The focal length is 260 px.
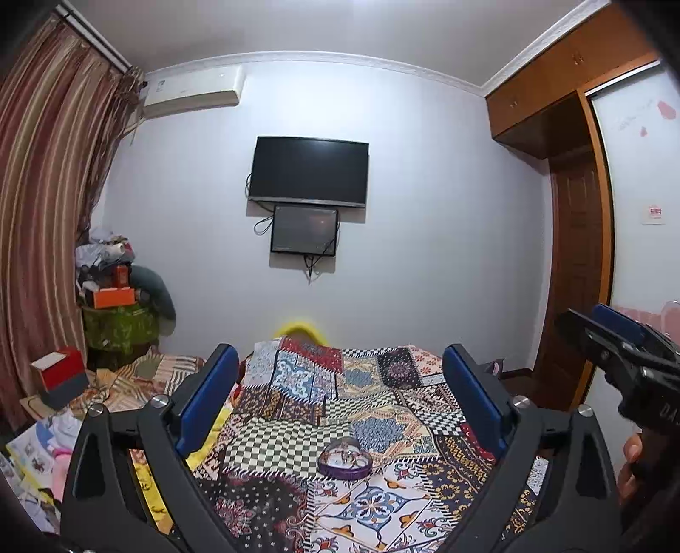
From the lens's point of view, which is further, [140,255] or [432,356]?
[140,255]

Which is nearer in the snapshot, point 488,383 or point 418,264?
point 488,383

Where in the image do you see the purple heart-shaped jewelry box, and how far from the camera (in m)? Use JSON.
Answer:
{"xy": [345, 459], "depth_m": 0.404}

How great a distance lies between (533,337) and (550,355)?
29.5 cm

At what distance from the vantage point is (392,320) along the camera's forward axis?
172.0 cm

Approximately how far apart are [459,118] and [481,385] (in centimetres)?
219.6

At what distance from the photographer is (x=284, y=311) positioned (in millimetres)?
1645

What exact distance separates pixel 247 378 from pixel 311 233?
1.001 m

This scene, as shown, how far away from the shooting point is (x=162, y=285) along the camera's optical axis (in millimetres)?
1404

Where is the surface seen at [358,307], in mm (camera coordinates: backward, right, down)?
(-1689, 113, 219)

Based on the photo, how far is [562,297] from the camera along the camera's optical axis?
1.566 m

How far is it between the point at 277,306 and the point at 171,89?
1.877 metres

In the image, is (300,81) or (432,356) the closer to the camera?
(432,356)

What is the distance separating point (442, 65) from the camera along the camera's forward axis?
1458mm

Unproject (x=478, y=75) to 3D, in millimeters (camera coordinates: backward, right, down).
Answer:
(-1448, 1131, -1631)

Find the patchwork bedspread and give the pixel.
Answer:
(382, 501)

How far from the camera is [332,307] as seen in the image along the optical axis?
167.3 centimetres

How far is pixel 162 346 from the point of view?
61.65 inches

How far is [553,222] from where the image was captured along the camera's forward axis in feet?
5.526
